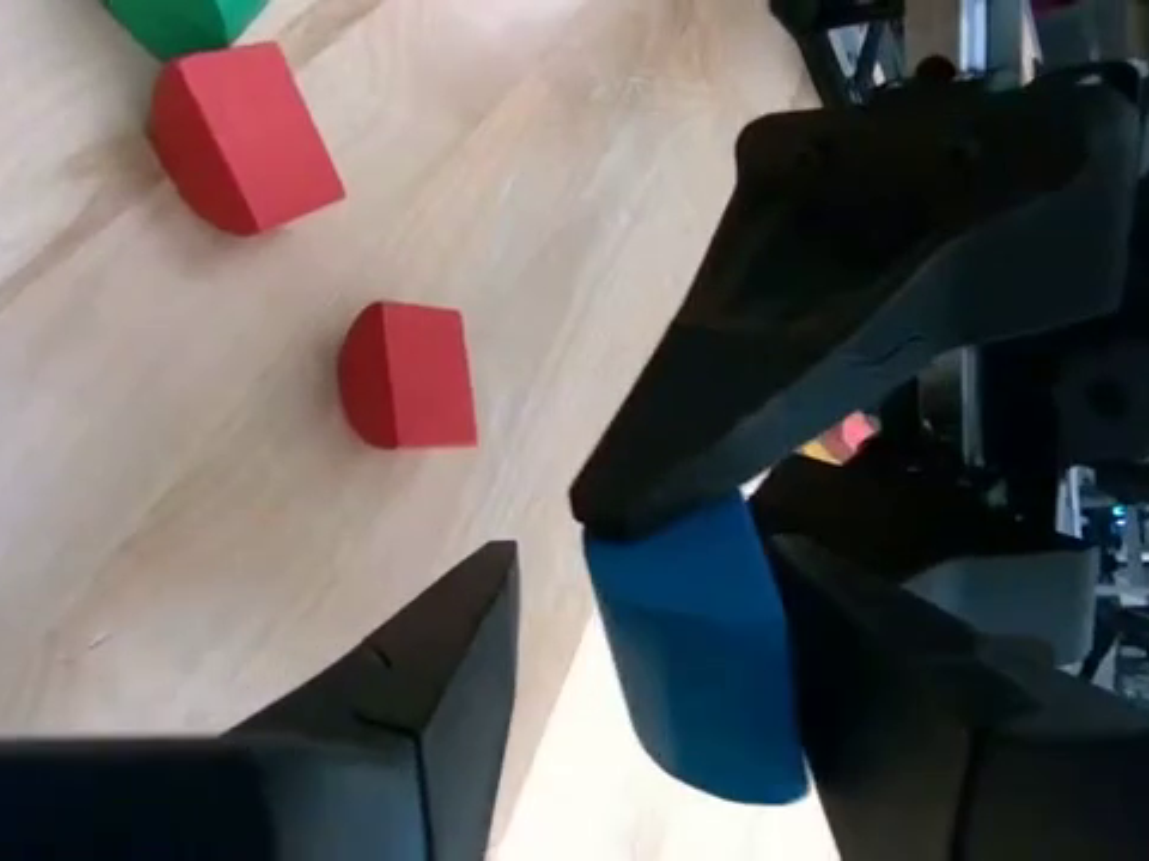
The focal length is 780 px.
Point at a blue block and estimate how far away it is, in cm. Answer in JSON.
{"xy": [688, 601], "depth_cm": 8.7}
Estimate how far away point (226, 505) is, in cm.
17.8
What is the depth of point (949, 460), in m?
0.15
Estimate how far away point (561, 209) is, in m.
0.29
